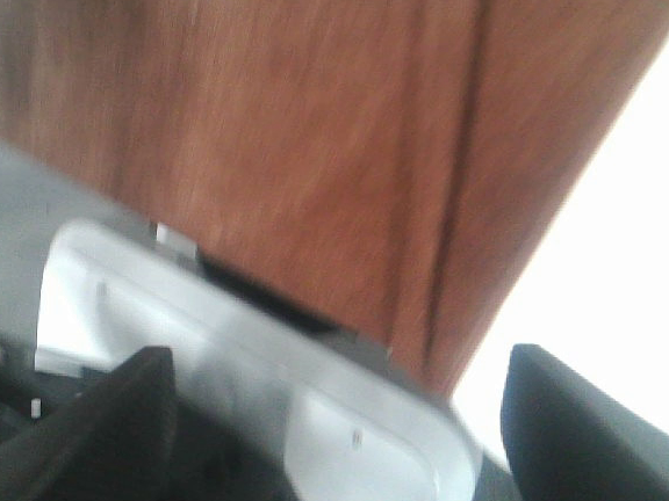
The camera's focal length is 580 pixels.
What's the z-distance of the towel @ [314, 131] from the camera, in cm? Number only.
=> 19.0
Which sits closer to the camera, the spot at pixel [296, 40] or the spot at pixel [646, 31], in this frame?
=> spot at pixel [646, 31]
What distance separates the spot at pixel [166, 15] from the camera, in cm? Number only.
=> 20.2
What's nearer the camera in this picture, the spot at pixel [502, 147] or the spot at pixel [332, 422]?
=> spot at pixel [502, 147]
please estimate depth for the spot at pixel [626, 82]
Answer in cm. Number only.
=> 15.0
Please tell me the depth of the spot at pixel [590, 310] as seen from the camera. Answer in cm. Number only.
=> 16.8
